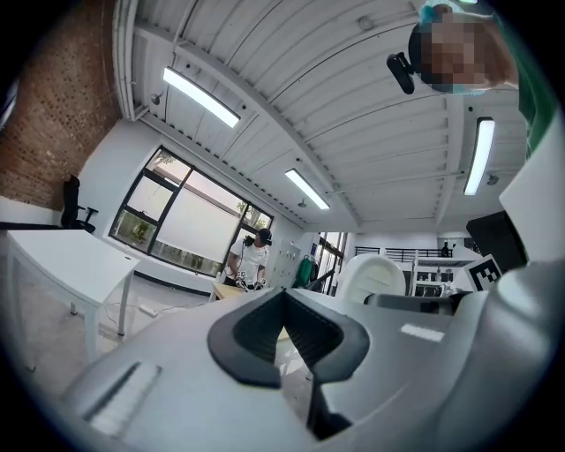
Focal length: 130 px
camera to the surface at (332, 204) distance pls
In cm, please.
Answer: Looks like 305.7 centimetres.
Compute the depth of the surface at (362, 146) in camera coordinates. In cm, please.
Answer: I'd estimate 147.7 centimetres.
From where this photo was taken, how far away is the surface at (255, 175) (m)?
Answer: 2.936 metres.
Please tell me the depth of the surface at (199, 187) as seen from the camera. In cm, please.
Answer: The surface at (199, 187) sits about 279.7 centimetres away.
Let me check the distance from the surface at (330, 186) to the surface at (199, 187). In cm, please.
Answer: Roughly 285.7 centimetres in a straight line.
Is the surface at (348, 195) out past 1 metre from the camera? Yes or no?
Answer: yes
